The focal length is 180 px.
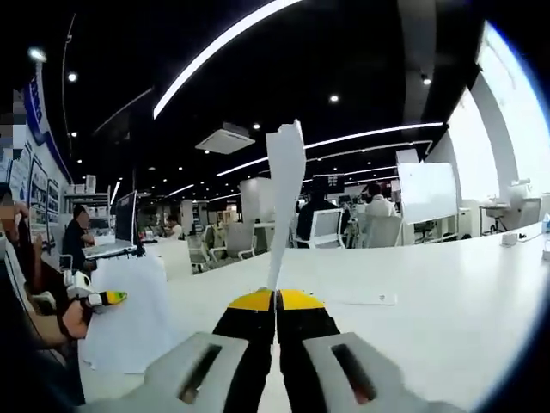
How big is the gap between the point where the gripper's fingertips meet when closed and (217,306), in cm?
40.3

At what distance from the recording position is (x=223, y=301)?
46.2cm

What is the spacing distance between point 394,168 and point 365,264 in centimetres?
537.0

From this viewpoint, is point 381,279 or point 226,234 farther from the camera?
point 226,234

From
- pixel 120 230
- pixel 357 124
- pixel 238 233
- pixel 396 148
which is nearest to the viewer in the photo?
pixel 120 230

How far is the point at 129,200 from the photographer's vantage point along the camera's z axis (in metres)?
0.661

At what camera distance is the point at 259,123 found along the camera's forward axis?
311.4 cm

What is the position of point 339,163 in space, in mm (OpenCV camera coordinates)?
(1976, -1414, 5183)

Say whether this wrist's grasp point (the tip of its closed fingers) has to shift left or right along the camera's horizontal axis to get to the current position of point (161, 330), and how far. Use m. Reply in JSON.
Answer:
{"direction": "left", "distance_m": 0.210}

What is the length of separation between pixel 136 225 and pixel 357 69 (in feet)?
9.591

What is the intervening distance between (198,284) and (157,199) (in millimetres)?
5428

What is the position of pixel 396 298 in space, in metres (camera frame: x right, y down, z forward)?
(0.298, 0.220, 0.331)

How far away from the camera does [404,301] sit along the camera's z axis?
0.308m

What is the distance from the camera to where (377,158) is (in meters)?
4.888

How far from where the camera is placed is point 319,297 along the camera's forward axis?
446 mm

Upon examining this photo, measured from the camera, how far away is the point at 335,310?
1.186 feet

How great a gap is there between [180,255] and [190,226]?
10.456 feet

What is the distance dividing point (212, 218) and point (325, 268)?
482.6 centimetres

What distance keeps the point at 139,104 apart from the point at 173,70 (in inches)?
70.28

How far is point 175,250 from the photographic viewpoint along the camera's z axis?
1.863 meters

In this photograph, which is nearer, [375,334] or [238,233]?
[375,334]

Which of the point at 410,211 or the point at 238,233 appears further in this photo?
the point at 238,233

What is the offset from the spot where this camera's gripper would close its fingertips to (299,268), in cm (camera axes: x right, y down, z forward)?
(9.0, 19.3, 59.8)

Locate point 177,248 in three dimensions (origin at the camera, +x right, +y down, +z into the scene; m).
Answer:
(-1.154, 0.459, 1.888)

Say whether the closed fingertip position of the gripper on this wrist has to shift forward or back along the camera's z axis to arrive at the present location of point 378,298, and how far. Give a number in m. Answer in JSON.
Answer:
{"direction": "forward", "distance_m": 0.238}

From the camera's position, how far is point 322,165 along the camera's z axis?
526.5cm

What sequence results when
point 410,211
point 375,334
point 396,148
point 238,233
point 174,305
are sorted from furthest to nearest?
point 396,148 > point 238,233 > point 410,211 > point 174,305 > point 375,334
